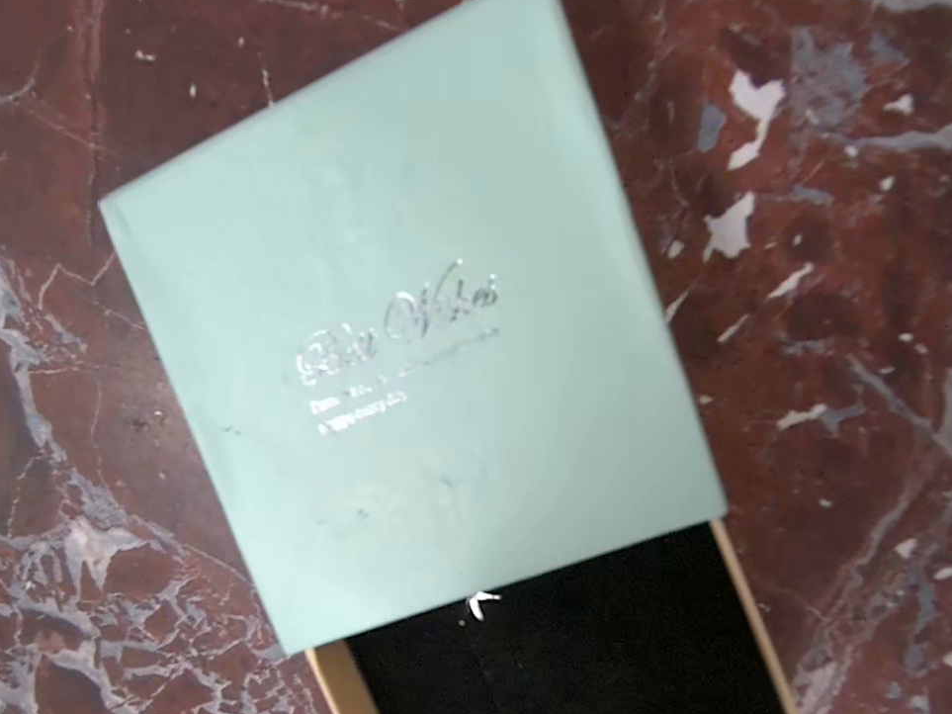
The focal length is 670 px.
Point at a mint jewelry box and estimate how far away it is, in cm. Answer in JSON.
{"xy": [387, 264], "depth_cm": 11.9}
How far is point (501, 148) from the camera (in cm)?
11.2
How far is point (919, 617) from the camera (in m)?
0.152
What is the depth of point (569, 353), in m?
0.117
